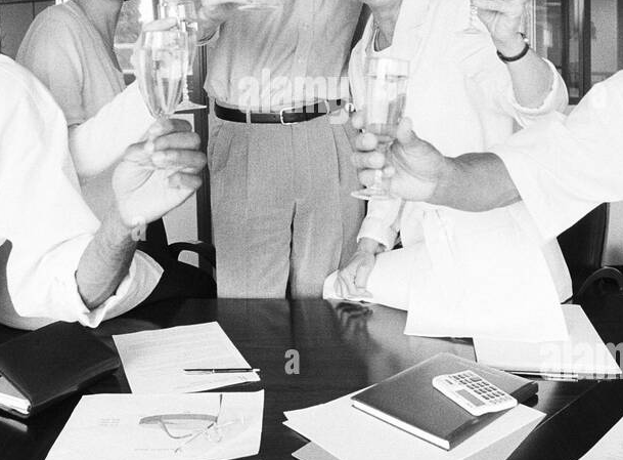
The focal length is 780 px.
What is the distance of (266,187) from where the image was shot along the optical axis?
2.67 meters

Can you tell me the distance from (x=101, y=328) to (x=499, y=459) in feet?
3.14

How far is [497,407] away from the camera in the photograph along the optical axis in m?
1.33

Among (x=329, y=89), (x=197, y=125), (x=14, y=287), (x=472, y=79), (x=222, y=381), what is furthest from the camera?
(x=197, y=125)

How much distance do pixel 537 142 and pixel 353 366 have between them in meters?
0.67

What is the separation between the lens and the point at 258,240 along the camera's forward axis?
2718 mm

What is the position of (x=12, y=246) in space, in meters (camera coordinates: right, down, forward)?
(-0.70, 0.04, 1.83)

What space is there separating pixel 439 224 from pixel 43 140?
3.16 ft

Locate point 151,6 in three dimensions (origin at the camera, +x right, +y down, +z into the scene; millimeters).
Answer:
(-1311, -1830, 6241)

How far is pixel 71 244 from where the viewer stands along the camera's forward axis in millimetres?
1738

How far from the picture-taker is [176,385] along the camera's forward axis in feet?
4.79

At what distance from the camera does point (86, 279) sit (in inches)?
66.5

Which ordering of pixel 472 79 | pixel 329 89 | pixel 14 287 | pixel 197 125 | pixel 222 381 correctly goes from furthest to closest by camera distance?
pixel 197 125 → pixel 329 89 → pixel 472 79 → pixel 14 287 → pixel 222 381

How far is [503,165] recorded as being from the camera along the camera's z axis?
1.77 metres

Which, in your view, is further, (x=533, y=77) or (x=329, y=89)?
(x=329, y=89)

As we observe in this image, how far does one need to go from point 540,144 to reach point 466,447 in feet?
2.61

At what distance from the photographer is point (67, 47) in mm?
2411

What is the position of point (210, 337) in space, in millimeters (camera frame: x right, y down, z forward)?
(-219, 227, 1715)

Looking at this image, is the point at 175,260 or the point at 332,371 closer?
the point at 332,371

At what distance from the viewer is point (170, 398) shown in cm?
142

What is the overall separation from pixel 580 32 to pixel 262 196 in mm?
4305

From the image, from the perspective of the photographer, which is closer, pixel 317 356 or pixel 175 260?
pixel 317 356

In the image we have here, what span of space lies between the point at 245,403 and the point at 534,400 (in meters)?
0.50
